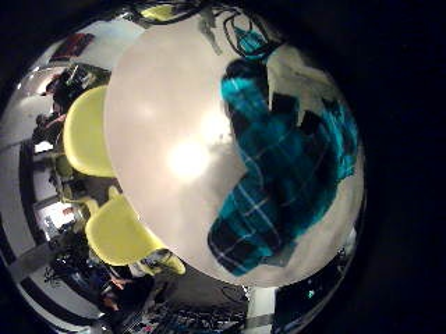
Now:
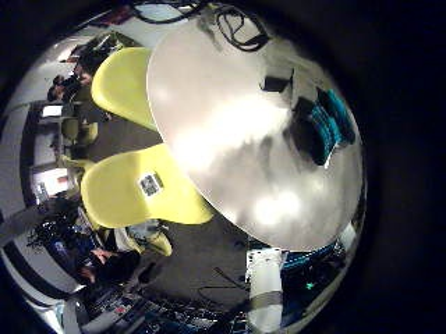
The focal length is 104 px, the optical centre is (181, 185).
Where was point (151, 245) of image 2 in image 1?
[163, 266]
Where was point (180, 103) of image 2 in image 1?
[144, 183]
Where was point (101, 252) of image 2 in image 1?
[117, 281]
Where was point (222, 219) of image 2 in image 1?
hidden
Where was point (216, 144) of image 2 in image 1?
[187, 228]
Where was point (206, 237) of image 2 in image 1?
hidden
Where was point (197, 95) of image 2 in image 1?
[158, 174]
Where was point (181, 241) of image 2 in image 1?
hidden
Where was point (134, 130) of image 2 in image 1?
hidden
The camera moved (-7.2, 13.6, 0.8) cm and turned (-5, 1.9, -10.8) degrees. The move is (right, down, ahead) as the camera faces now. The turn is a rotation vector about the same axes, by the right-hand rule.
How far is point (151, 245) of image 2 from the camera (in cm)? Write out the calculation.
In image 1: (163, 266)
Lens distortion: too large to triangulate
Depth by eye ≈ 126.9 cm
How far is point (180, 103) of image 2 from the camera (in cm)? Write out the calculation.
In image 1: (144, 183)
Lens distortion: too large to triangulate
Depth by eye ≈ 18.3 cm
